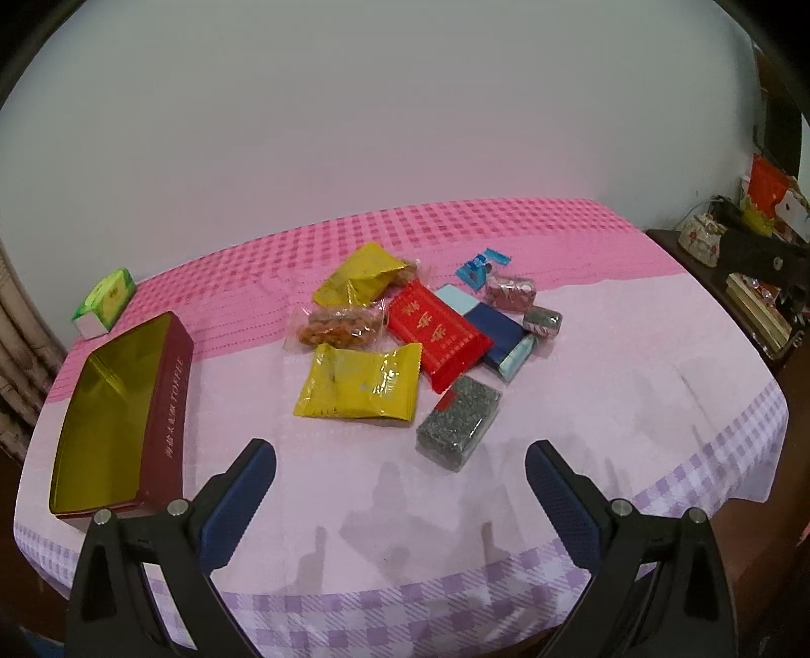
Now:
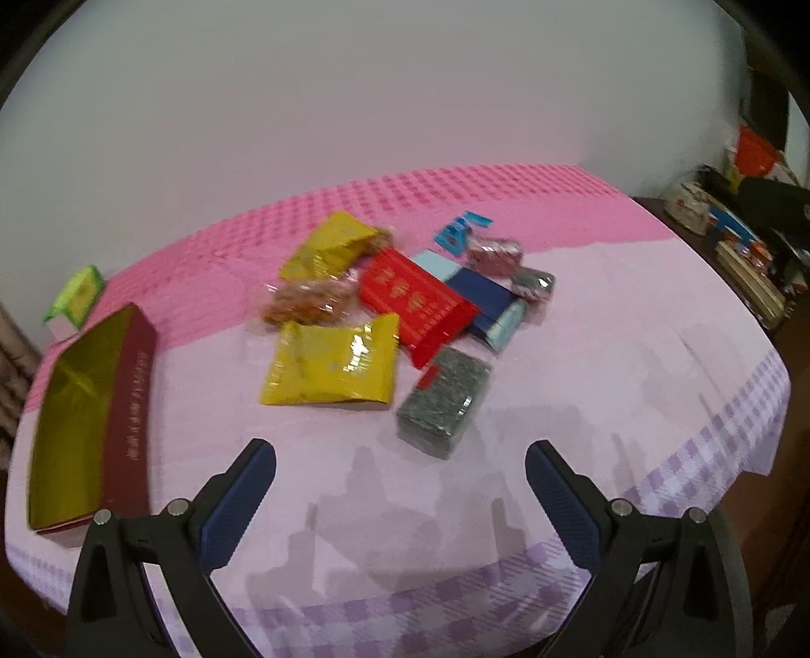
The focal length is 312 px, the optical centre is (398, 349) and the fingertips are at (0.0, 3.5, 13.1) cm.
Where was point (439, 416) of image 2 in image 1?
[454, 434]
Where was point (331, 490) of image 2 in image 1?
[354, 496]
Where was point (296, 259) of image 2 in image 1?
[330, 285]
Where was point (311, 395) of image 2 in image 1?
[341, 410]
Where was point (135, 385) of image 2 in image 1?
[174, 390]
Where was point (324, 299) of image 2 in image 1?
[355, 326]
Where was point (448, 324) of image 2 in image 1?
[465, 354]
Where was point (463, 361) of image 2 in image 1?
[477, 387]
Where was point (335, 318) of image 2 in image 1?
[365, 343]
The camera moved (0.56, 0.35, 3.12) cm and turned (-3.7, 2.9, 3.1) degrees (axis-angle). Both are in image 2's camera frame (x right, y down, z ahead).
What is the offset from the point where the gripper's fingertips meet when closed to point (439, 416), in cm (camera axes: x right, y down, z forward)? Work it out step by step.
Same point in image 1: (454, 434)
Lens distortion: small
With the camera's turn undone = (454, 434) rotated by (3.7, -2.9, -3.1) degrees = (441, 409)
Shift in y = 409 - 416 = -7 px, too small to triangulate
Depth ~ 17.3 cm
Right of the camera = (x - centre x) * depth / focal length = (439 - 398) * 17.3 / 312 = 2.3 cm
Down from the camera = (y - centre y) * depth / focal length = (416 - 349) * 17.3 / 312 = 3.7 cm
Offset = (right, down, depth) - fingertips = (2.3, 3.7, 17.3) - (0.0, 3.5, 13.1) = (2.3, 0.2, 4.2) cm
Would closing now pinch that exact spot? no
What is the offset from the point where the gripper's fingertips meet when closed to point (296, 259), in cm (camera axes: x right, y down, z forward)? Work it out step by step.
Same point in image 1: (330, 285)
Lens distortion: too large to triangulate
Depth ~ 29.6 cm
Right of the camera ~ -10.4 cm
Down from the camera ~ -9.1 cm
Offset = (right, down, depth) - fingertips = (-10.4, -9.1, 29.6) - (0.0, 3.5, 13.1) = (-10.4, -12.6, 16.5) cm
Would closing now pinch that exact spot? no
